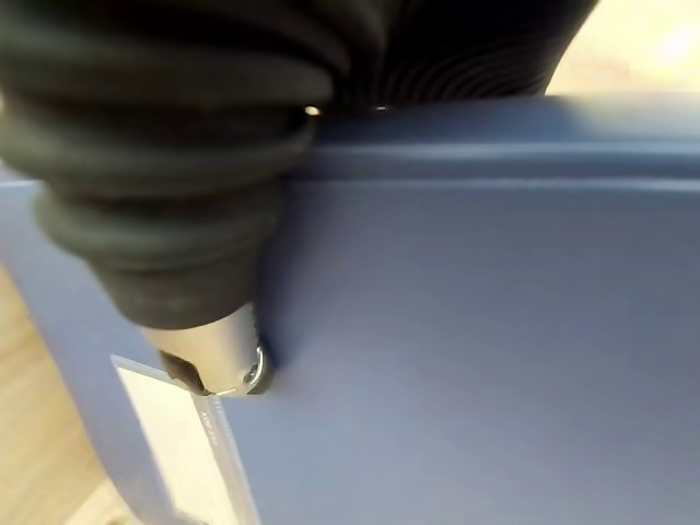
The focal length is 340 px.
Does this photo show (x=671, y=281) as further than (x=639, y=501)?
No

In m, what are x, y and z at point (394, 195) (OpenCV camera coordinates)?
(0.012, -0.017, 0.070)

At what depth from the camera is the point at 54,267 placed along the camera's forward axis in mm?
129

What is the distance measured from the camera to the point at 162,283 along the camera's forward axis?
10.5 centimetres

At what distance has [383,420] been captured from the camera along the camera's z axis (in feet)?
0.466

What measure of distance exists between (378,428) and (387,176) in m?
0.116

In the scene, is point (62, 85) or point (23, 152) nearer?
point (62, 85)

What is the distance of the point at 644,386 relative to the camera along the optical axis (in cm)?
7.5

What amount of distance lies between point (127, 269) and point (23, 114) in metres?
0.045

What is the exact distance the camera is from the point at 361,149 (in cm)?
6.4

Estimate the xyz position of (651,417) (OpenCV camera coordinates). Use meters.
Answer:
(0.070, 0.031, 0.077)

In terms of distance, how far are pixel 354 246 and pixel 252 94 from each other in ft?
0.128

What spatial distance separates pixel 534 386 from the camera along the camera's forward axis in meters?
0.080

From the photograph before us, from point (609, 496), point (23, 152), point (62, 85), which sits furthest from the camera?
point (609, 496)

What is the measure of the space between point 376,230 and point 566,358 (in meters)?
0.050

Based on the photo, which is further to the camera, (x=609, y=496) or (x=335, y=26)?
(x=609, y=496)

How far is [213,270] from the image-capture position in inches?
3.74

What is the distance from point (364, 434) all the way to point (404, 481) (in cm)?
3.0

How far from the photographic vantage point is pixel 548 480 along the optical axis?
4.57 inches

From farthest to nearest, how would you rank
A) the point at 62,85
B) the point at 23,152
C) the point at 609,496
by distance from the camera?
the point at 609,496
the point at 23,152
the point at 62,85

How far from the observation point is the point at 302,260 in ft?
0.324

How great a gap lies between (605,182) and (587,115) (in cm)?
1.6

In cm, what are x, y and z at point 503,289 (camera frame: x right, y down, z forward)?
(3.6, 0.2, 7.4)
